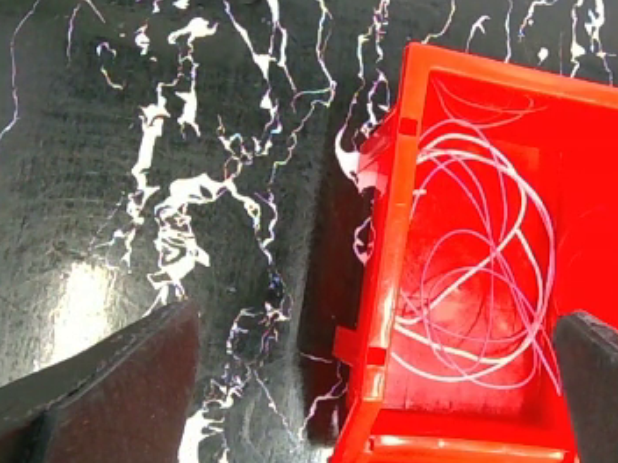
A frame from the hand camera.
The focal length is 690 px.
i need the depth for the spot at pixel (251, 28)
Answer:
0.341 metres
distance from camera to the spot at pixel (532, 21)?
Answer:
0.360 metres
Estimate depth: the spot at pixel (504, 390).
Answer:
0.339 metres
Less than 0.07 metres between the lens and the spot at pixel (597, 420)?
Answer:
no
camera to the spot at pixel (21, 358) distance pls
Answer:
0.315 metres
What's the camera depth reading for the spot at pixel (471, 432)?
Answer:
0.307 metres
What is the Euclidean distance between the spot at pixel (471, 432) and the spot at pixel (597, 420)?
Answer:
0.198 metres
